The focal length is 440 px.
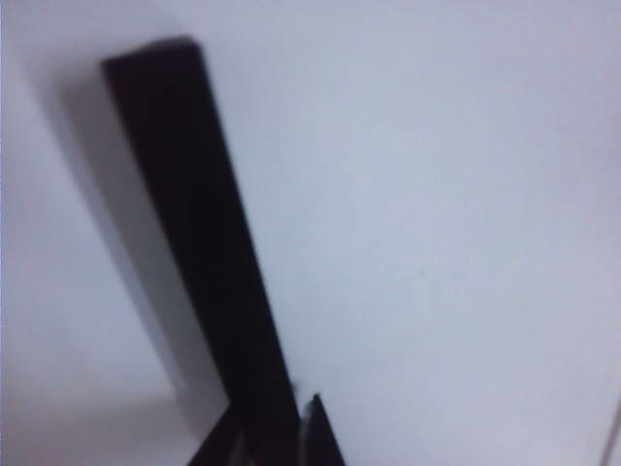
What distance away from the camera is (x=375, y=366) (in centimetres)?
11.4

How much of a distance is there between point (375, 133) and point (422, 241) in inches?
1.07

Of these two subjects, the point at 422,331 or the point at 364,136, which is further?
the point at 422,331

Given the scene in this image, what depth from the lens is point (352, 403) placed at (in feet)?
0.390

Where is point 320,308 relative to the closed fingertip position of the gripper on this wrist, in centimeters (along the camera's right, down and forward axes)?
(1.0, -2.1, 0.7)

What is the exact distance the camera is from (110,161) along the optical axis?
0.080 meters

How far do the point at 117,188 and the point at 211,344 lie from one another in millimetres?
37

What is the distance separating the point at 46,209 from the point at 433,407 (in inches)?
4.20

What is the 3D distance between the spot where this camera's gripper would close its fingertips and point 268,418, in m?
0.009

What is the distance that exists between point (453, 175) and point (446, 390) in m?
0.063

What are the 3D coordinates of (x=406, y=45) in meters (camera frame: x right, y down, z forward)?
(0.015, -0.033, 0.077)

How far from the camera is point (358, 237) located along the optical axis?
93 mm

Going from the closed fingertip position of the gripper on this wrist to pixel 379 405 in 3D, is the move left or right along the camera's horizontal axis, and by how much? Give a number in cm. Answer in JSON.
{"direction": "right", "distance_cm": 2.6}

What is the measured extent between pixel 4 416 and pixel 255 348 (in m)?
0.067

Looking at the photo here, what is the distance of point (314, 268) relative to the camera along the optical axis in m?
0.096

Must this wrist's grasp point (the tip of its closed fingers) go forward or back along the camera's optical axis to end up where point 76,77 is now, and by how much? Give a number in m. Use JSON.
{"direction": "back", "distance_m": 0.021}

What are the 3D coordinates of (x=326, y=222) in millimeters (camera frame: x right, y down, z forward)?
(2, -2, 91)

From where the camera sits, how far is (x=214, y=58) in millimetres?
76

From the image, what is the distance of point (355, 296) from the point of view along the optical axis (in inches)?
4.01

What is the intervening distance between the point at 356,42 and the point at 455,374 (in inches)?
3.46

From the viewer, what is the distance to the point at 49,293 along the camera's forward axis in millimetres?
91

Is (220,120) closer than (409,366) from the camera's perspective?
Yes

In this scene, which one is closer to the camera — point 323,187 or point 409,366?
point 323,187

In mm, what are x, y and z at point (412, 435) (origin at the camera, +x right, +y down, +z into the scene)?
(27, 58, 128)

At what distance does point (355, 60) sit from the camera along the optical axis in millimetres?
77
